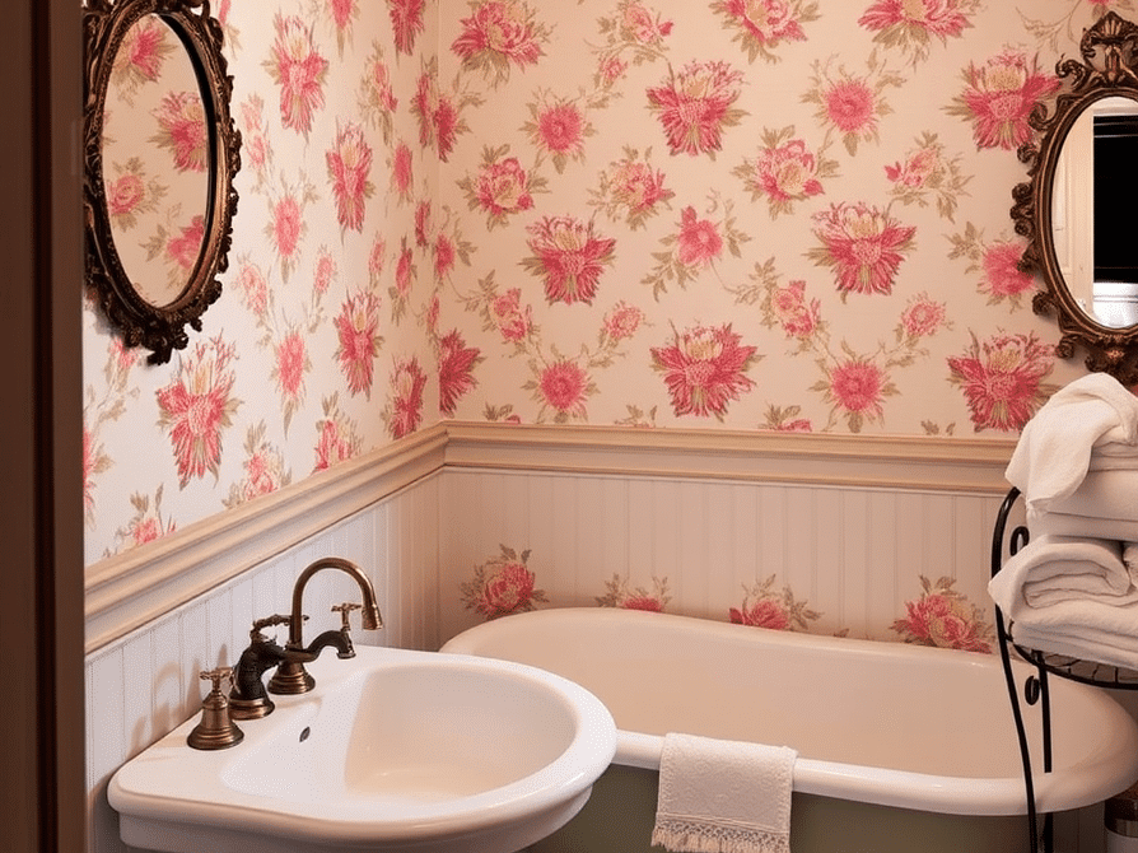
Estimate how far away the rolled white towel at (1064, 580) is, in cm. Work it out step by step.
Endpoints: (989, 590), (1126, 566)
True size ~ 24.0 cm
Apparent size = sqrt((1126 - 989)**2 + (590 - 566)**2) = 139 px
Focal length ~ 1210 px
Depth = focal length * true size / apparent size = 1210 * 24.0 / 139 = 208.9 cm
